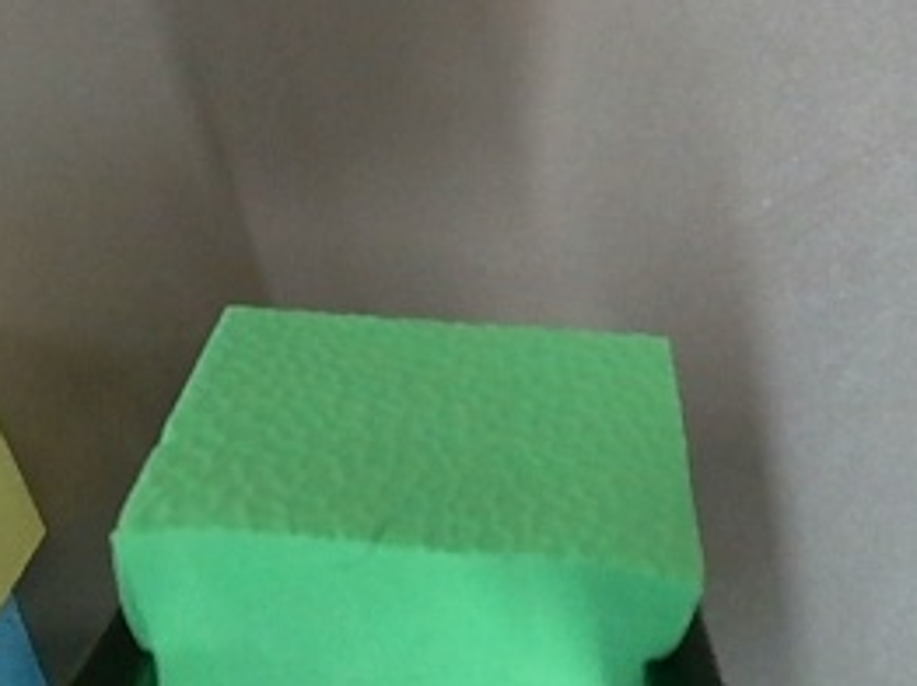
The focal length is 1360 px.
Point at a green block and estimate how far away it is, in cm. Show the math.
Pixel: (404, 544)
Opposite edges: (155, 654), (663, 654)
Size in the image = 663 − 155 = 508 px
Physical size ≈ 5.1 cm
Depth = focal length × physical size ÷ size in the image = 1360 × 5.1 ÷ 508 = 13.7 cm
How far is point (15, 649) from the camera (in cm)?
33.3
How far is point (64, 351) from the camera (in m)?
0.30
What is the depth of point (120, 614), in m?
0.14
